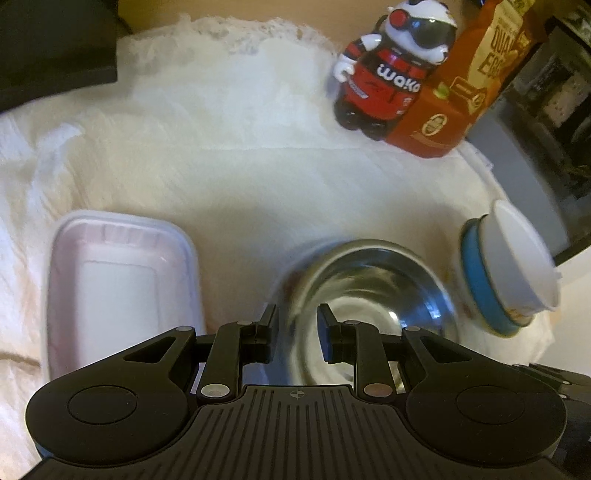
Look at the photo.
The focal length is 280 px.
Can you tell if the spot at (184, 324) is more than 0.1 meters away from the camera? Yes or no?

Yes

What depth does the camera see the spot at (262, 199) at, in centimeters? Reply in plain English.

The spot at (262, 199) has a depth from the camera of 28.3 centimeters.

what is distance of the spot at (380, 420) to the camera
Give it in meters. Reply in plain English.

The spot at (380, 420) sits 0.049 meters from the camera.

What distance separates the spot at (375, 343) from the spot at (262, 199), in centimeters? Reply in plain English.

distance from the spot at (375, 343) to the spot at (262, 199) is roughly 22.3 centimeters

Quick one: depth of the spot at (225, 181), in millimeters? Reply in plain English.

The spot at (225, 181) sits 276 millimeters from the camera.

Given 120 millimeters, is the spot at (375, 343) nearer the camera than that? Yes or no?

Yes

